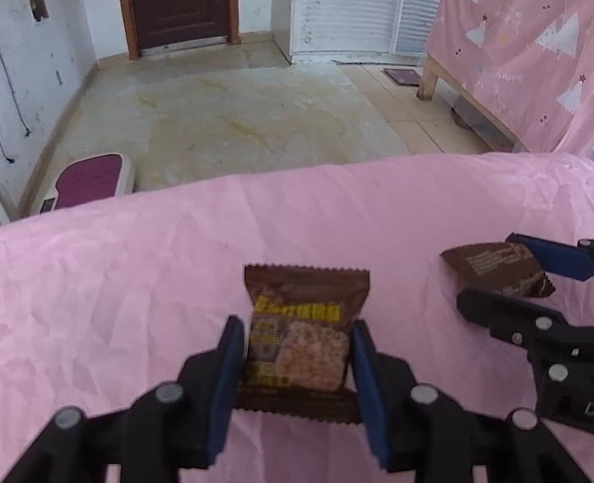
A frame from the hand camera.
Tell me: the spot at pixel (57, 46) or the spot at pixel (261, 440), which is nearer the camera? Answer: the spot at pixel (261, 440)
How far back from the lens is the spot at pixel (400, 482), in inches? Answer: around 4.2 inches
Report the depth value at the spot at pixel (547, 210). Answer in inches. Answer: around 8.1 inches
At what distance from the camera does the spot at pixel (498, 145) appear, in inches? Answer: around 55.0 inches
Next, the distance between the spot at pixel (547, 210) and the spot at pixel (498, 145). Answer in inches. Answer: around 58.5 inches
